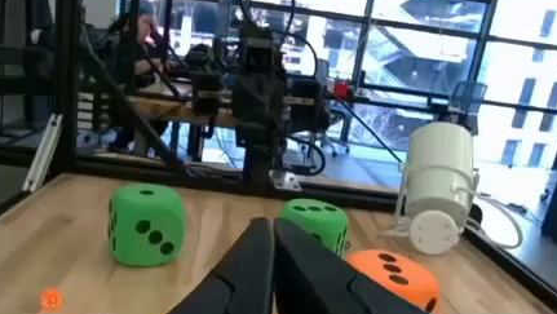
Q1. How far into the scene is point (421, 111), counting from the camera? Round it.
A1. 4.7 m

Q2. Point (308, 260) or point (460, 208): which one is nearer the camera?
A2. point (308, 260)

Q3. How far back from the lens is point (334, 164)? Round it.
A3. 4.2 m

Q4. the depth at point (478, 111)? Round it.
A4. 4.7 m

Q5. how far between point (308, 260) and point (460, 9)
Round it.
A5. 5.2 m

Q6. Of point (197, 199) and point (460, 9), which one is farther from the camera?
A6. point (460, 9)

